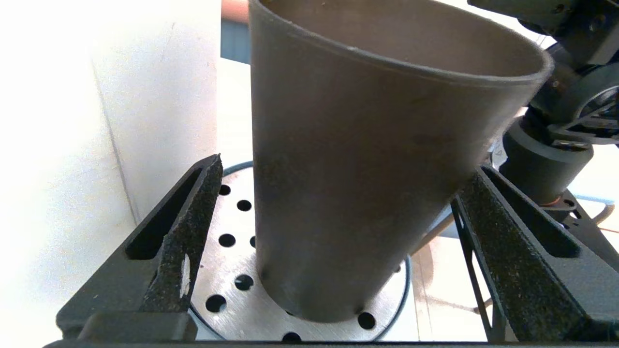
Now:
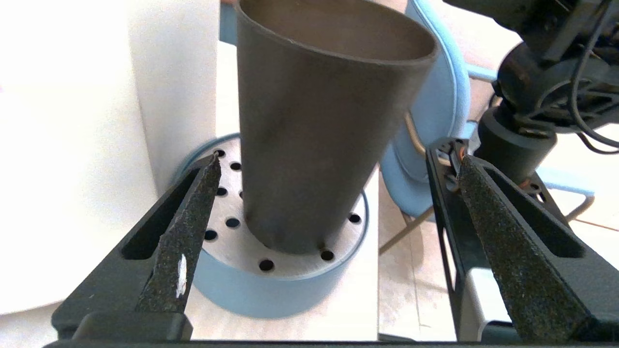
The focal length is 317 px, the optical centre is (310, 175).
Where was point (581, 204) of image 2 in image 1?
[601, 211]
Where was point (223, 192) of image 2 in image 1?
[230, 241]
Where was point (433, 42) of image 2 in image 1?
[522, 46]
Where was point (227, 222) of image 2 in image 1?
[237, 283]
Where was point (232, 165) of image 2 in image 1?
[240, 203]
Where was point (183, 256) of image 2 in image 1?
on the gripper
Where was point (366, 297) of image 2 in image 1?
out of view
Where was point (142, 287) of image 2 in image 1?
on the gripper
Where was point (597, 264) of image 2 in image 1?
on the gripper
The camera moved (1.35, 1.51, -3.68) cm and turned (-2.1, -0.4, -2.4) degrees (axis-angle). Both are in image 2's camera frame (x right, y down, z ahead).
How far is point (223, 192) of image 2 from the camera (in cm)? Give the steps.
Same point in image 1: (230, 241)
Lens distortion: small
Corrected for the turn = (230, 241) rotated by (2.1, 0.4, 2.4) degrees = (230, 226)
Parallax in y = 226 - 192 = 34 px
Pixels from centre = 226 - 175 = 51 px
Depth = (focal length * move down - pixels from centre * move ahead) / parallax = (317 * 1.51 - 51 * (-3.68)) / 34 = (478.67 - (-187.68)) / 34 = 666.35 / 34 = 19.6 cm
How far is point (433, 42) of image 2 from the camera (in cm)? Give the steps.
Same point in image 1: (522, 46)
Lens distortion: small
Corrected for the turn = (522, 46) rotated by (2.1, 0.4, 2.4) degrees = (534, 41)
Parallax in x = 534 - 433 = 101 px
Pixels from centre = 534 - 310 = 224 px
Depth = (focal length * move right - pixels from centre * move ahead) / parallax = (317 * 1.35 - 224 * (-3.68)) / 101 = (427.95 - (-824.32)) / 101 = 1252.27 / 101 = 12.4 cm
